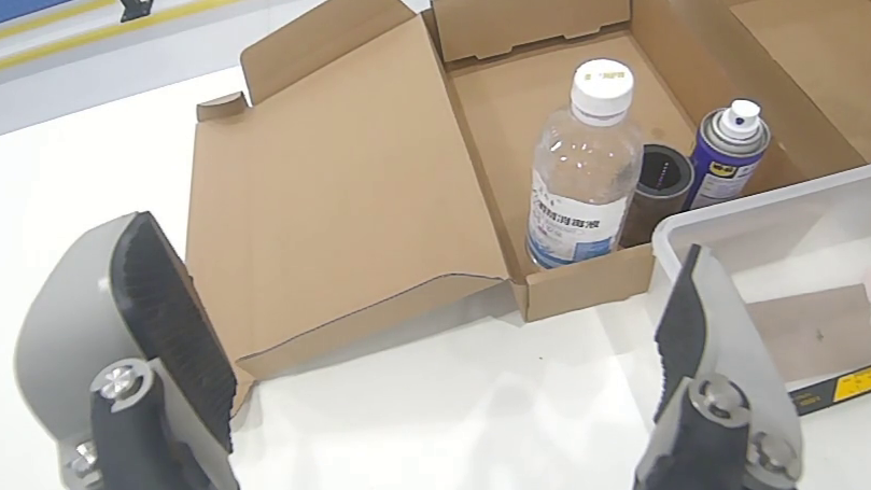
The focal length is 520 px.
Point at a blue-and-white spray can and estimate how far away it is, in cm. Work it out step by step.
Position in the image: (730, 144)
Opposite edges: (694, 148), (755, 164)
Apparent size = sqrt((755 - 694)**2 + (164 - 148)**2) = 63 px
Real size ~ 3.9 cm
Depth = focal length * real size / apparent size = 520 * 3.9 / 63 = 32.2 cm
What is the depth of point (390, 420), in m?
0.362
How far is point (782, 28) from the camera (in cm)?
51.5
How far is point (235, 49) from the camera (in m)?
2.060
